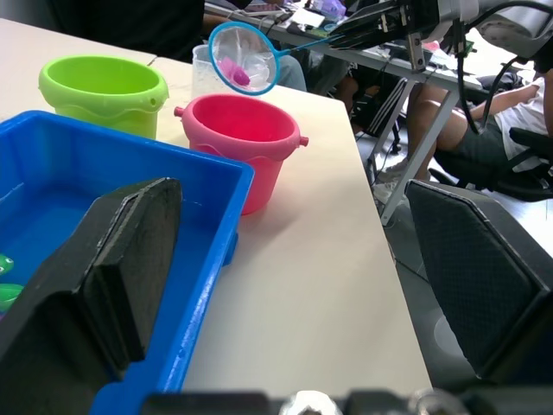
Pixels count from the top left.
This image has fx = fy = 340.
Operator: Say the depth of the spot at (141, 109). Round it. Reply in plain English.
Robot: It's 32 cm away.
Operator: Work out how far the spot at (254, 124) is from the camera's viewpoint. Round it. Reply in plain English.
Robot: 38 cm.
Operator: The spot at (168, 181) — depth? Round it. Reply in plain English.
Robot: Roughly 9 cm from the viewpoint.
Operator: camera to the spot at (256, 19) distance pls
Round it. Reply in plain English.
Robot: I'd estimate 116 cm.
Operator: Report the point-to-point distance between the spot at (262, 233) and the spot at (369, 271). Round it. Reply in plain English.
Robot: The distance is about 11 cm.
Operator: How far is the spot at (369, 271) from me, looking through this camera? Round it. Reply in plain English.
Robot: 34 cm, roughly.
